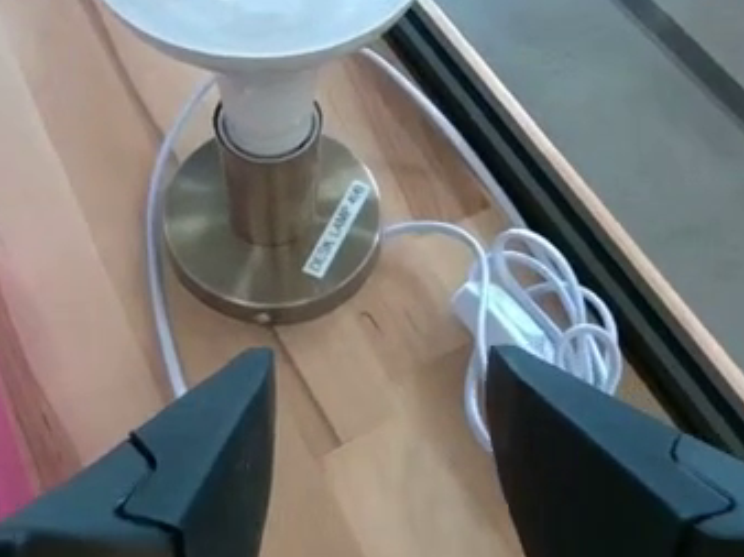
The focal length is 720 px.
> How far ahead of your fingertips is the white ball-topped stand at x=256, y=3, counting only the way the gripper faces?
about 8.8 centimetres
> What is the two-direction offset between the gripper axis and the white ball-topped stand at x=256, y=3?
left 2.8 centimetres and up 5.3 centimetres
